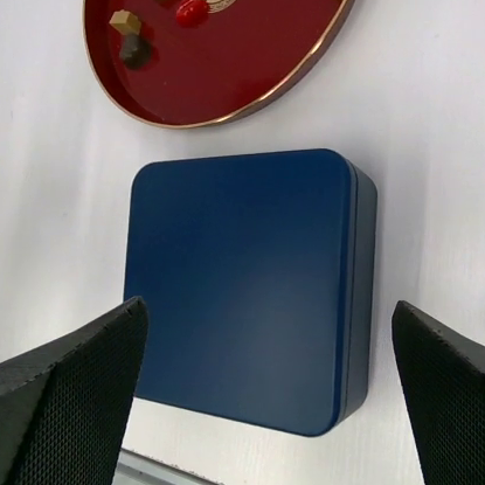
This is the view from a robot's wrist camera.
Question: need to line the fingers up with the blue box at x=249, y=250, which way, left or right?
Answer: Easy: left.

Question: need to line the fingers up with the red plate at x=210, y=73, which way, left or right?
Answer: Easy: left.

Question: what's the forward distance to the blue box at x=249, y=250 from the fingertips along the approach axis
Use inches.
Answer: 4.6 inches in the pointing direction.

